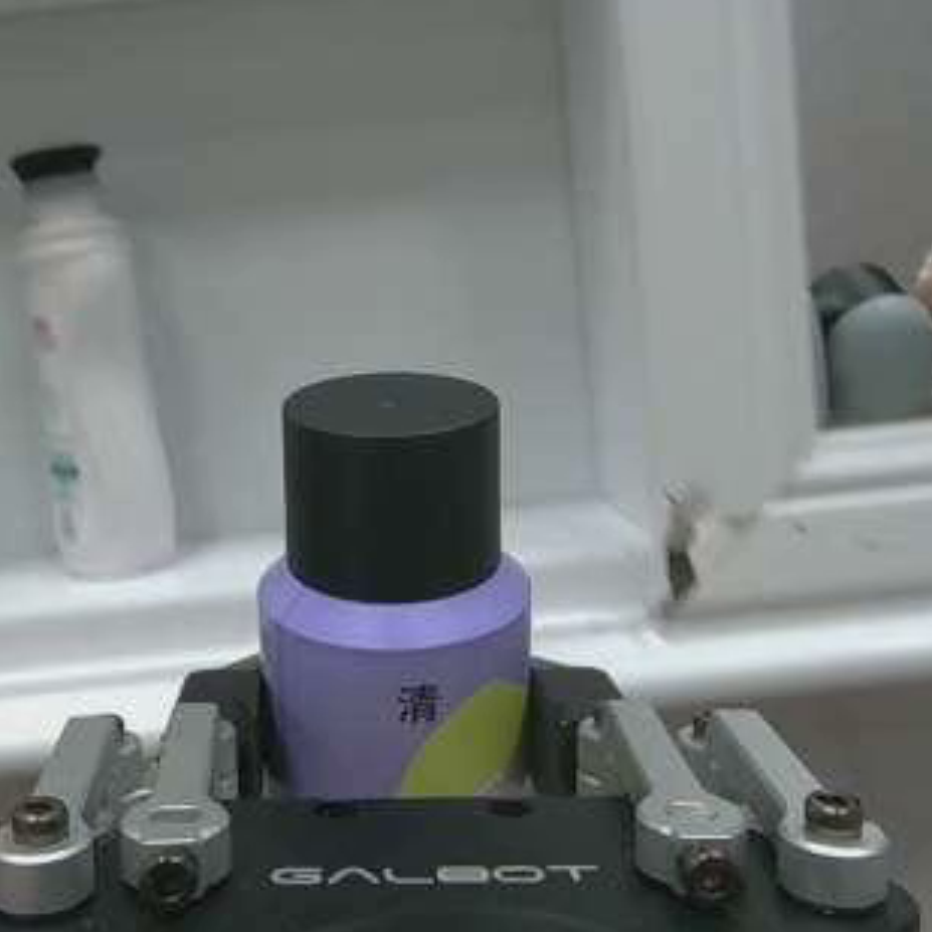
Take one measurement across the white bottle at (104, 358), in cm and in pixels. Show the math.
Real size ~ 3.6 cm
Opposite edges: (38, 367), (143, 353)
Size in the image = sqrt((143 - 38)**2 + (367 - 353)**2) = 106 px
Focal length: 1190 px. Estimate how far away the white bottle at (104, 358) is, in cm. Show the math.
Depth = focal length * real size / size in the image = 1190 * 3.6 / 106 = 40.4 cm
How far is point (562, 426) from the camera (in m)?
0.46
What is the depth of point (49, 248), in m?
0.40
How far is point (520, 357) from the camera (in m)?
0.46
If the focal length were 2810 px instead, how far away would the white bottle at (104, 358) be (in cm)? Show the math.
Depth = focal length * real size / size in the image = 2810 * 3.6 / 106 = 95.4 cm
